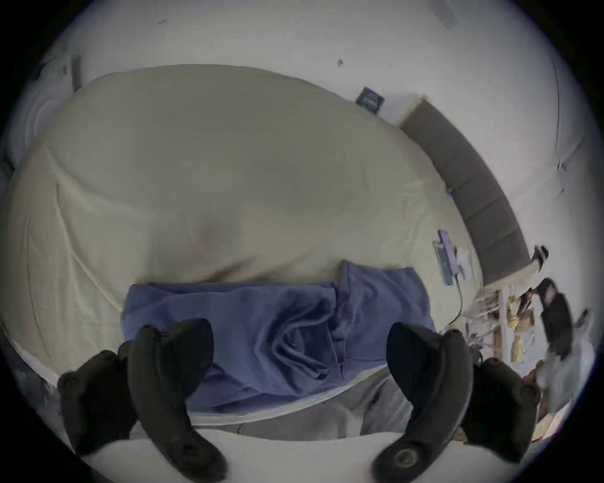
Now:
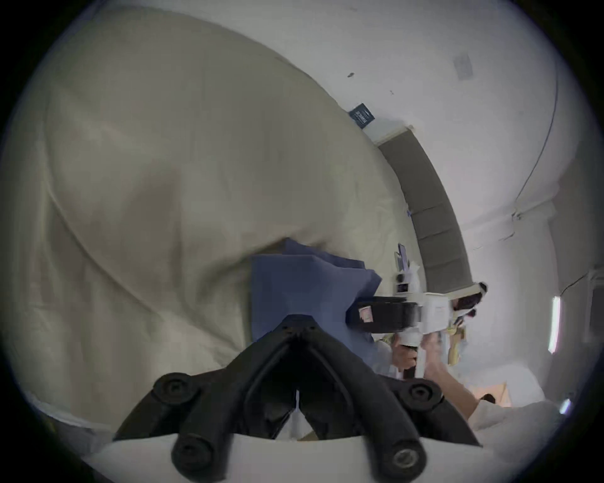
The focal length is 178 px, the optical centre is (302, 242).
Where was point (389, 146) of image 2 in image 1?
[410, 123]
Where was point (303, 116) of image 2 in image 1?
[279, 128]
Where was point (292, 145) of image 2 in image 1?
[259, 165]
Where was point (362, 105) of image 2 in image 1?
[366, 88]
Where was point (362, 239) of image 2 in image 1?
[370, 239]
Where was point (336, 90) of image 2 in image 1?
[334, 84]
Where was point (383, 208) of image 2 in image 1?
[407, 195]
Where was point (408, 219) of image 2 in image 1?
[448, 198]
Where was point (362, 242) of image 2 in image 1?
[370, 243]
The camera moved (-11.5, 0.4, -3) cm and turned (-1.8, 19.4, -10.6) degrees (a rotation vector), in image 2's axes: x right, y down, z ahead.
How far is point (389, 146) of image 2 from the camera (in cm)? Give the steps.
Match in image 1: (410, 123)
Lens distortion: too large to triangulate
Depth by eye: about 108.3 cm
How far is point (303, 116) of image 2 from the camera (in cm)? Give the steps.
Match in image 1: (279, 128)
Lens distortion: too large to triangulate
Depth by eye: about 33.9 cm
